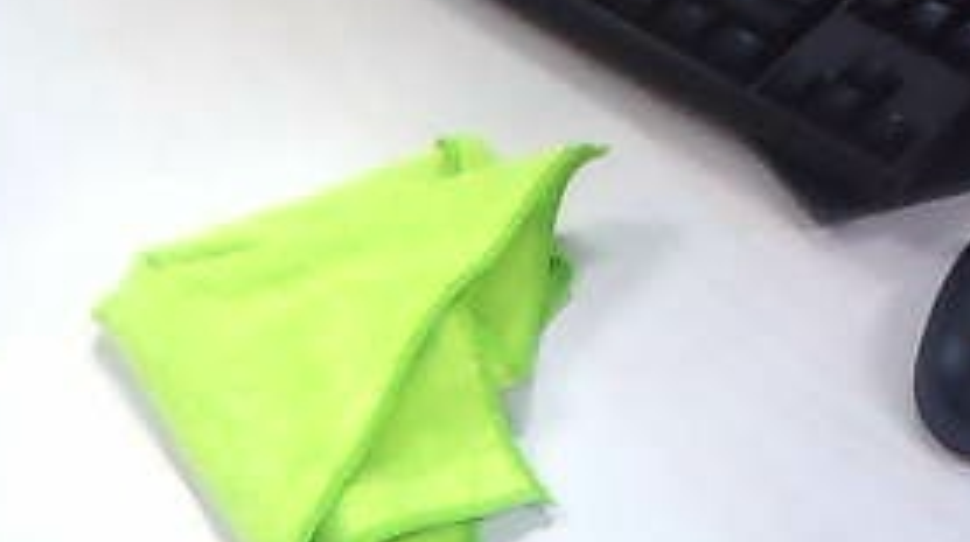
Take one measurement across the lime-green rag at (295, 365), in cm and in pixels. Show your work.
Actual size ≈ 13.6 cm
Endpoints: (109, 335), (499, 398)
Size in the image = √((499 − 109)² + (398 − 335)²) = 395 px
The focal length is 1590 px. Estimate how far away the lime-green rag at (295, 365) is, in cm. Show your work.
Depth = focal length × actual size ÷ size in the image = 1590 × 13.6 ÷ 395 = 54.7 cm
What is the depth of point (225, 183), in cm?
62.7
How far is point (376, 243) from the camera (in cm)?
57.1
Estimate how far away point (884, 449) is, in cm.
55.3
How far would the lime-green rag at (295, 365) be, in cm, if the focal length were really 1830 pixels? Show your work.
Depth = focal length × actual size ÷ size in the image = 1830 × 13.6 ÷ 395 = 63.0 cm
